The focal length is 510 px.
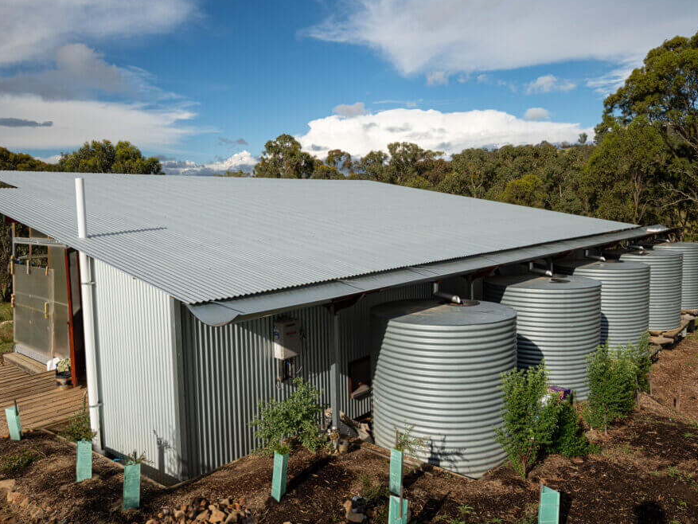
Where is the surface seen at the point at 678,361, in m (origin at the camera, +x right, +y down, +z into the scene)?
(10.07, 3.06, 16.04)

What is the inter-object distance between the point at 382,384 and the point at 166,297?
4044mm

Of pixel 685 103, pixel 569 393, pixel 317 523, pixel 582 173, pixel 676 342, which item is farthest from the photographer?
pixel 582 173

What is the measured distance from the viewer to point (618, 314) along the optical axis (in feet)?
46.0

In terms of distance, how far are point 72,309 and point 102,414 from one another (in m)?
3.51

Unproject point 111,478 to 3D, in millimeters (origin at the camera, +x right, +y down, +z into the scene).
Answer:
(-3442, 3135, 7268)

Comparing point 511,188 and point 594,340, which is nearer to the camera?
point 594,340

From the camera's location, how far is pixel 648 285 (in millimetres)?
14517

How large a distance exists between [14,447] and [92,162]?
31.3m

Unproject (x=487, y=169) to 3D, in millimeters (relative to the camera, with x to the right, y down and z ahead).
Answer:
(17322, -11633, 64690)

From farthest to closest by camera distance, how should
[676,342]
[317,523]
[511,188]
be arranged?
[511,188] > [676,342] > [317,523]

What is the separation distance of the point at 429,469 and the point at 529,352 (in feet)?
14.8

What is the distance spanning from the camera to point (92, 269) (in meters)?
8.28

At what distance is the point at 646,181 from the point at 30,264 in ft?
114

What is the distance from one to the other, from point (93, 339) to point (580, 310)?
9.84 m

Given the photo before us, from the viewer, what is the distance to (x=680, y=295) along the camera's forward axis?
18.1 m

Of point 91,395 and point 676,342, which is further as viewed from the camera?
point 676,342

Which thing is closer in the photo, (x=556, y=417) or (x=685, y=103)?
(x=556, y=417)

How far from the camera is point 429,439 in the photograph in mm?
8334

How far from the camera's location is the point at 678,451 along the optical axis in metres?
9.36

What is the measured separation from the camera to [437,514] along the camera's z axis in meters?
6.64

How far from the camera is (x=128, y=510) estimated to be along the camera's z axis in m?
6.17

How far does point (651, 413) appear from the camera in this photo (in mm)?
11434
